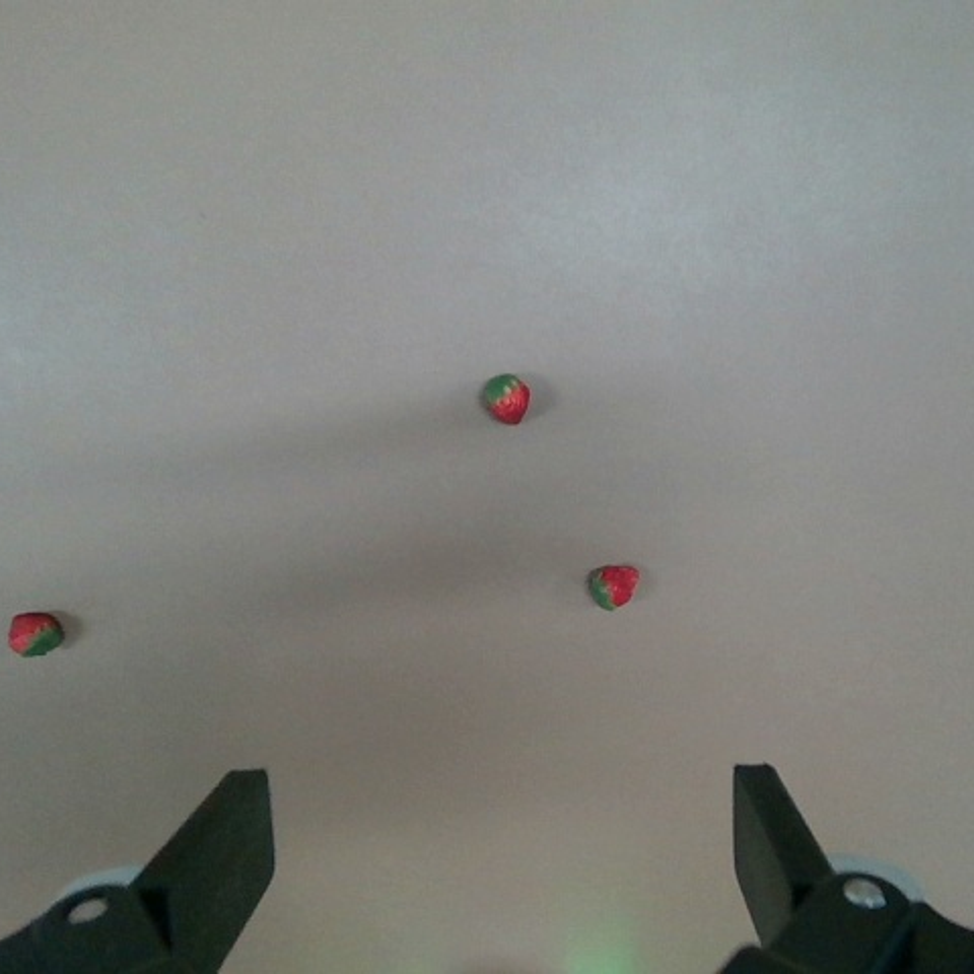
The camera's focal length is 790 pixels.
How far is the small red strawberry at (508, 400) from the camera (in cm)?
54.8
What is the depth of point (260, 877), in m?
0.15
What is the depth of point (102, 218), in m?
0.54
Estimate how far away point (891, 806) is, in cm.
65.2
